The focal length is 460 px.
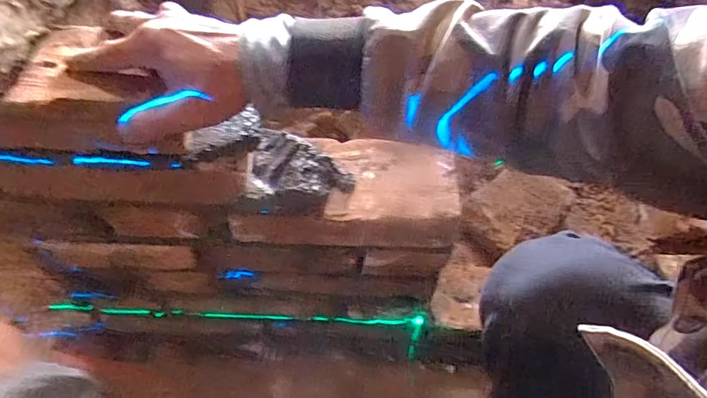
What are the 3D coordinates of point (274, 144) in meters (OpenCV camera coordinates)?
(-0.083, -0.057, 0.479)

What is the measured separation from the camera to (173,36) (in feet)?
1.07

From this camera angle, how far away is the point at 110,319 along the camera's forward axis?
2.203 feet

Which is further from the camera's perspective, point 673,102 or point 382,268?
point 382,268

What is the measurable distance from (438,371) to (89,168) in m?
0.56

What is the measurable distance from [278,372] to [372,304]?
0.21m

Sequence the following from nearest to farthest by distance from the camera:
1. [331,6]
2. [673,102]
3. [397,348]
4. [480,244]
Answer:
[673,102] → [397,348] → [480,244] → [331,6]

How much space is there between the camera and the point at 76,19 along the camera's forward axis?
0.49 m

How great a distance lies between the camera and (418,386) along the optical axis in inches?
27.28

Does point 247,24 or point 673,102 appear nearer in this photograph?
point 673,102

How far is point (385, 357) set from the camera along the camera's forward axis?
718mm

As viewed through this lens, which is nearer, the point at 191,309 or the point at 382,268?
the point at 382,268

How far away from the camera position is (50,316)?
0.67 metres

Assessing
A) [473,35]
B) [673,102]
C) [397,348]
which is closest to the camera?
[673,102]

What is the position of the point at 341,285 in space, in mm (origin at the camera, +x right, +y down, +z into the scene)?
(-15, 107, 567)

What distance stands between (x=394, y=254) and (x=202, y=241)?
0.686 feet

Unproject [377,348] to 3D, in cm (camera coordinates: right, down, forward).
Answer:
(3.8, 23.6, 72.1)

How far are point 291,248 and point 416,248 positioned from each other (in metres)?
0.14

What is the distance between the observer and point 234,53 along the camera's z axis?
323mm

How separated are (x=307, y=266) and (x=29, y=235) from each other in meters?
0.30

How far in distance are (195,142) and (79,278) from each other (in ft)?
1.03

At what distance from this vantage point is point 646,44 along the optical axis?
0.27m

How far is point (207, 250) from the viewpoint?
50.9 cm
